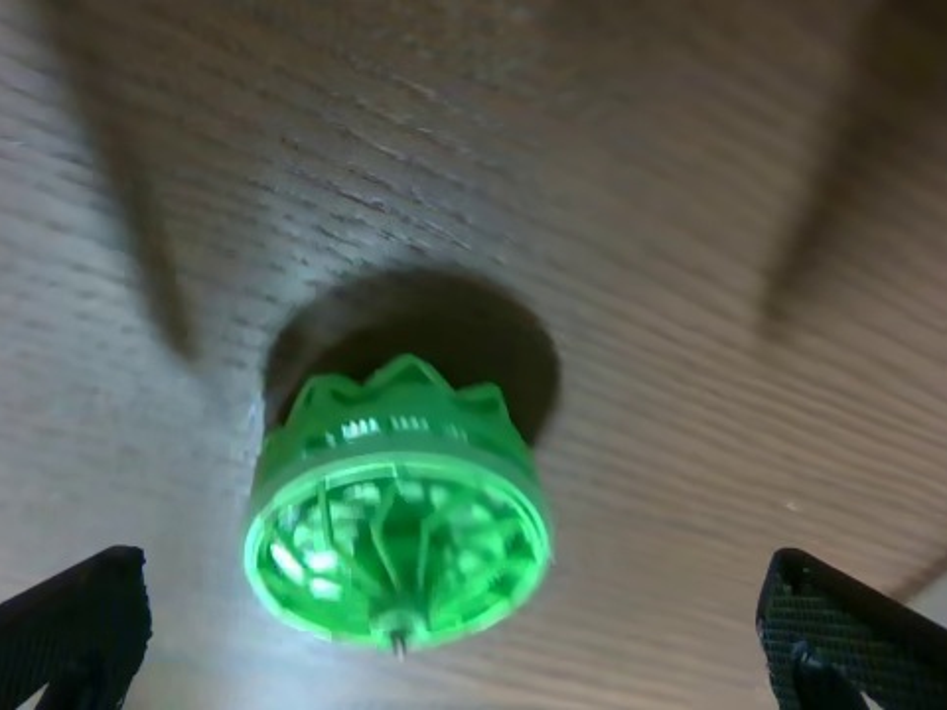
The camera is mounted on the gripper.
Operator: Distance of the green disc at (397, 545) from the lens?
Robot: roughly 9.6 centimetres
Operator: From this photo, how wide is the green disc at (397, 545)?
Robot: roughly 4.6 centimetres
